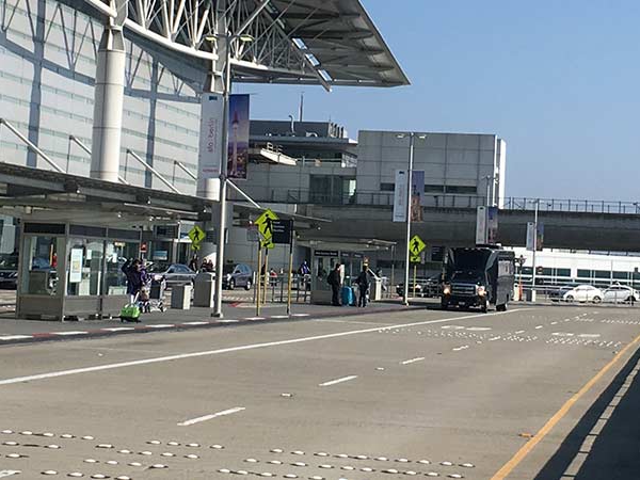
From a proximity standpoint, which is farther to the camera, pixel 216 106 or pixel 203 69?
pixel 203 69

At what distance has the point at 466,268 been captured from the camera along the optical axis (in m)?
61.0

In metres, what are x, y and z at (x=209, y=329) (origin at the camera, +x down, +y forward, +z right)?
(2.12, 35.82, -2.62)

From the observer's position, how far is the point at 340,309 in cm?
5384

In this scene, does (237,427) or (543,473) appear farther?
(237,427)

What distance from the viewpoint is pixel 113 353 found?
24781 mm

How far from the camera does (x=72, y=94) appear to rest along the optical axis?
6309 cm

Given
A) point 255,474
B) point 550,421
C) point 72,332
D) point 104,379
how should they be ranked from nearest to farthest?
1. point 255,474
2. point 550,421
3. point 104,379
4. point 72,332

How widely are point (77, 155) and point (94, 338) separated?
3569 centimetres

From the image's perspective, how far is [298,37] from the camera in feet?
247

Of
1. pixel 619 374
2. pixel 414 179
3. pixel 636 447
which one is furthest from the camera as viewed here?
pixel 414 179

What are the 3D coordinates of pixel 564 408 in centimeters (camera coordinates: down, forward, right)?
(204, 1807, 297)

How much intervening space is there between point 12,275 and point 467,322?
17.3 metres

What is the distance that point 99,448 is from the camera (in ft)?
40.2

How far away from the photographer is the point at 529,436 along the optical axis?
14.6m

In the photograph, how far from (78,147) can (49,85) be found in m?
4.05

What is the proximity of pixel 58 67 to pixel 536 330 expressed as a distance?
26483mm

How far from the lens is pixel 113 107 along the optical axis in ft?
208

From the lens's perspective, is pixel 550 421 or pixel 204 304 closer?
pixel 550 421

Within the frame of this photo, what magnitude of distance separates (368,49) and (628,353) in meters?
46.3

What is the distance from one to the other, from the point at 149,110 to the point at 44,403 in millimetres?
53663

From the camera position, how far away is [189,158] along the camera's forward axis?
248 feet

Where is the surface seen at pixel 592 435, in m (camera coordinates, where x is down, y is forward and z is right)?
(1.97, 14.93, 2.74)
